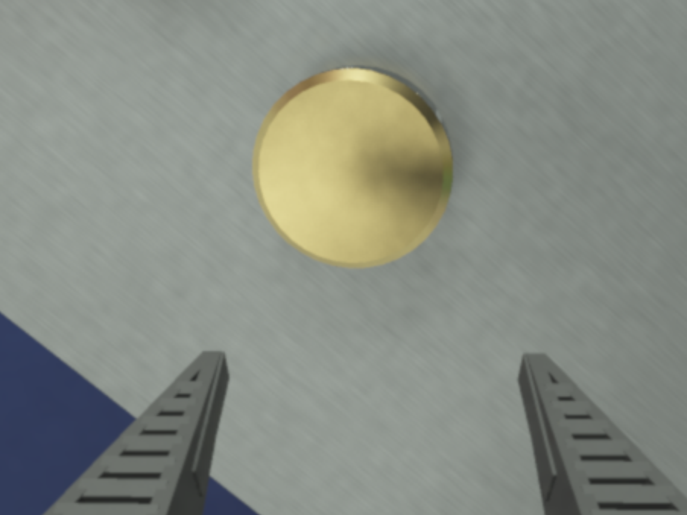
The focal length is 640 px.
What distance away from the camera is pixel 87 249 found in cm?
33.3

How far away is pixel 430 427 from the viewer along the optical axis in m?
0.339

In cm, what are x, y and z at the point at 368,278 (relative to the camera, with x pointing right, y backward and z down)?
(1.2, -31.5, 1.0)

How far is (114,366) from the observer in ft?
1.163

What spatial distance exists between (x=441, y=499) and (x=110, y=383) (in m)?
0.193

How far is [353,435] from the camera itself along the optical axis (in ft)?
1.139

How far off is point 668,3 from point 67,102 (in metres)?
0.272

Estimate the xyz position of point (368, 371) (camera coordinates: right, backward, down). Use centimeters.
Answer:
(1.3, -33.3, 5.9)

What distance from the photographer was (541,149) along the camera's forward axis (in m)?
0.283

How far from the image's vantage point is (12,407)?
144.5cm

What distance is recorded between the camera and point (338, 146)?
0.853 feet

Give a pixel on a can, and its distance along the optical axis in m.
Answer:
[353, 166], 0.262 m

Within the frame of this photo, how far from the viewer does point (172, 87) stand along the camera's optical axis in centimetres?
29.7
